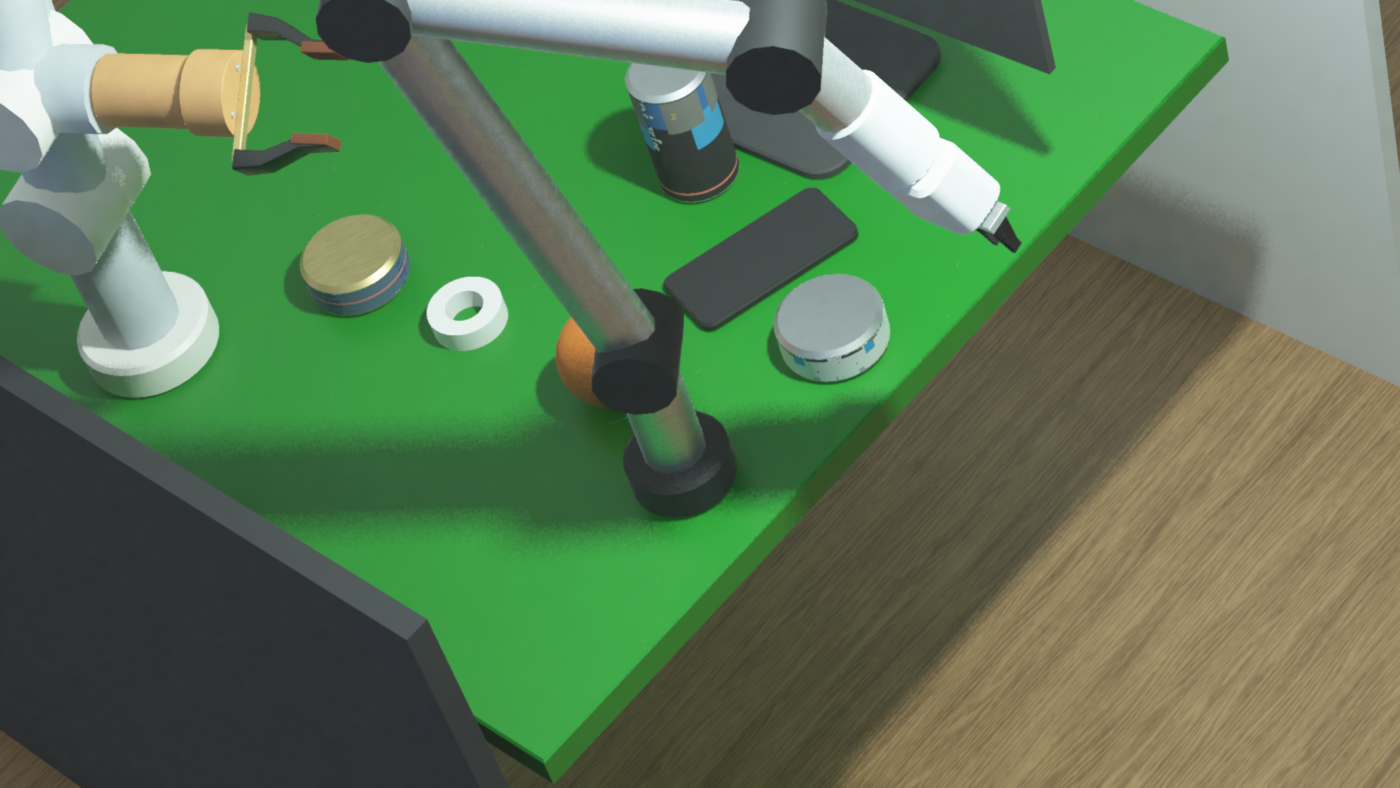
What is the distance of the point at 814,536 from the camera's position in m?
3.367

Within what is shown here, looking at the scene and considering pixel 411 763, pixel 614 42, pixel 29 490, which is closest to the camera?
pixel 614 42

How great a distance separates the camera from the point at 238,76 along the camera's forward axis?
251.2 centimetres

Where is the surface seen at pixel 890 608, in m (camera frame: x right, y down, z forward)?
(0.178, 0.200, 3.290)

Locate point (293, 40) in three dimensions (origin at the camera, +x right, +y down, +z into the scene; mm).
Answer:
(-288, -250, 2497)

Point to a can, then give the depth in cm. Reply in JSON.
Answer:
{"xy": [355, 265], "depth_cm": 281.9}

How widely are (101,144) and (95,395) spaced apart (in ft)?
0.780

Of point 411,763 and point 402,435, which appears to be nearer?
point 411,763

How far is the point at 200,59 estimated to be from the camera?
2504mm

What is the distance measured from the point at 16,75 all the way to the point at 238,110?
164 millimetres

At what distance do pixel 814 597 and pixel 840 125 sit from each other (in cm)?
109.1

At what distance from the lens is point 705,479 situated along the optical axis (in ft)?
8.504

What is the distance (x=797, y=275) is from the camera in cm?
274.3

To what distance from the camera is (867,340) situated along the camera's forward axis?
264.5 centimetres

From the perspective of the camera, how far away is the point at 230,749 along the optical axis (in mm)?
2855

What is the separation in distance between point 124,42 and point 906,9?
31.09 inches

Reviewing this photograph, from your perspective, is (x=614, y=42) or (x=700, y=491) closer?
(x=614, y=42)

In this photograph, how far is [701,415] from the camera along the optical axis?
8.629 ft
